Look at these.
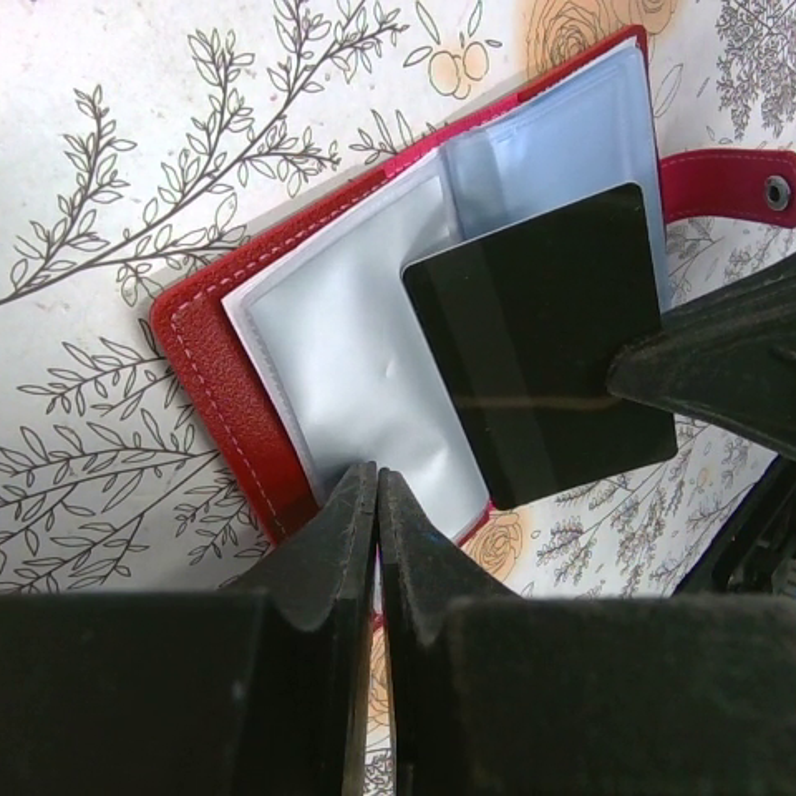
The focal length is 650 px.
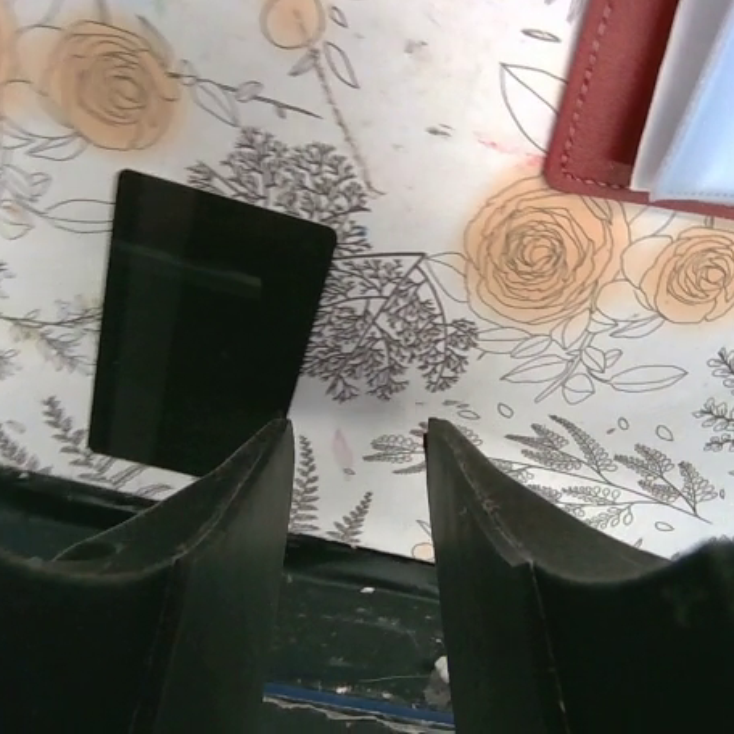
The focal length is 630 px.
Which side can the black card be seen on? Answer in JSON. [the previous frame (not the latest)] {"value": "right"}
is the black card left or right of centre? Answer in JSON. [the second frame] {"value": "left"}
